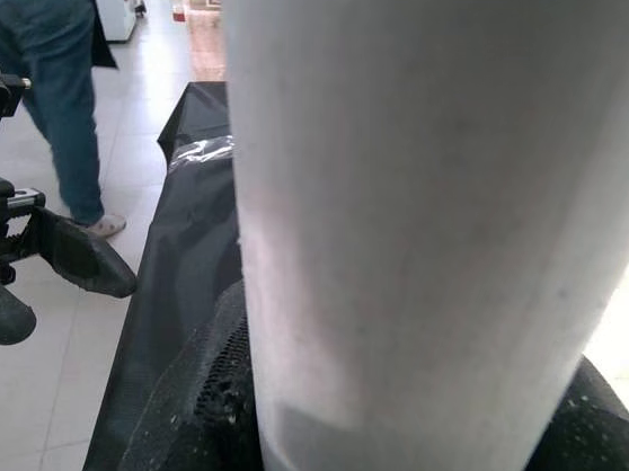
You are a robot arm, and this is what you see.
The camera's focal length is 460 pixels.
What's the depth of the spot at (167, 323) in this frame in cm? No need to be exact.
29

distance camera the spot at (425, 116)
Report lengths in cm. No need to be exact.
4

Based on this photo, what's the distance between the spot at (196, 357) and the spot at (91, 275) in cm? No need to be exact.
21

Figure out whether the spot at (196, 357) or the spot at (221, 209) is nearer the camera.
spot at (196, 357)

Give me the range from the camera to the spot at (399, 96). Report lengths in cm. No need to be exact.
4

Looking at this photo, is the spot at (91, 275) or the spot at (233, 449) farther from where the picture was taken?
spot at (91, 275)

